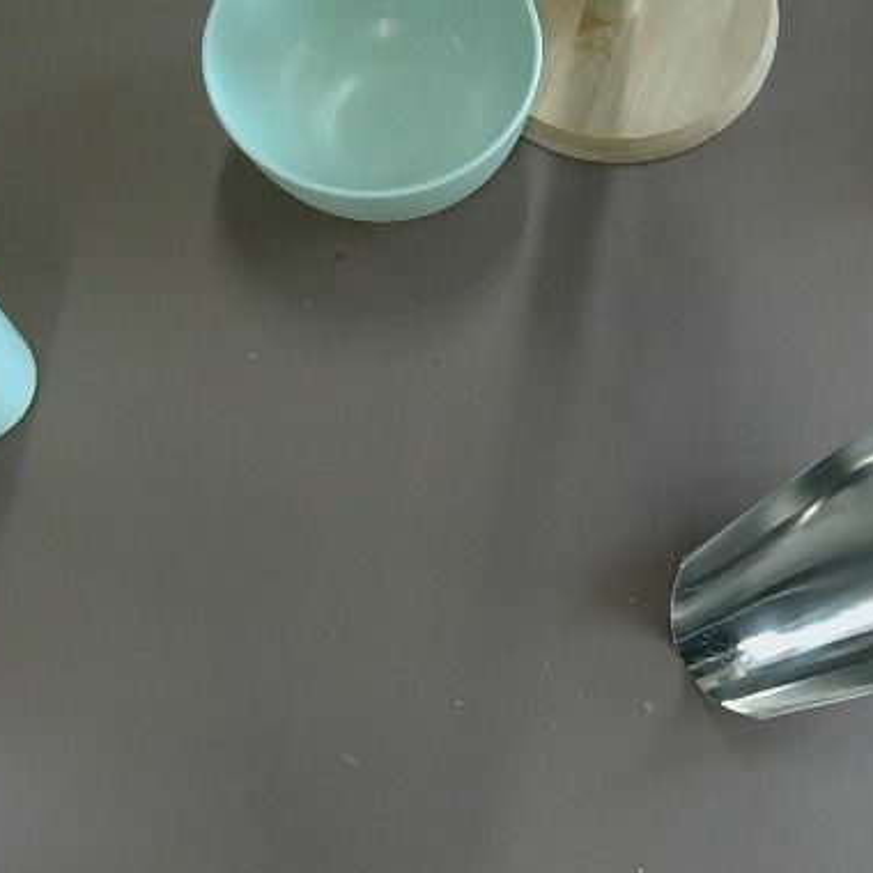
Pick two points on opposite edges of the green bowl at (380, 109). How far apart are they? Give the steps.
Actual size ≈ 12.3 cm
Edge pixels: (217, 110), (527, 110)
Size in pixels = 527 - 217 = 310 px
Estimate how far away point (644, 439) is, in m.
0.452
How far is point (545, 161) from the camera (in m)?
0.480
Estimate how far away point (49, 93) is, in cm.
47.8
